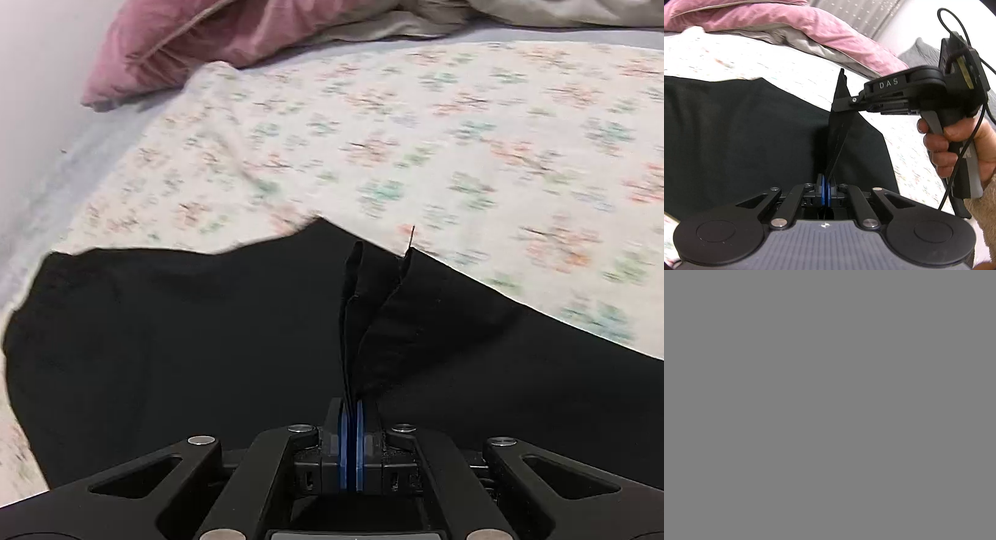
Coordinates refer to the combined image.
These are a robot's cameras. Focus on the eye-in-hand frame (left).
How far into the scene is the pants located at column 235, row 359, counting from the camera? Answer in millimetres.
296 mm

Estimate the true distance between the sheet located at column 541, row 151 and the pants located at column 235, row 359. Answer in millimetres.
283 mm

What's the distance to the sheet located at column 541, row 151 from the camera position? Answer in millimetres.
335 mm

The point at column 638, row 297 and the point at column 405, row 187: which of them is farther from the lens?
the point at column 405, row 187

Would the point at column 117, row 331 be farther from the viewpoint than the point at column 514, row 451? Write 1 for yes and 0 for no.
1

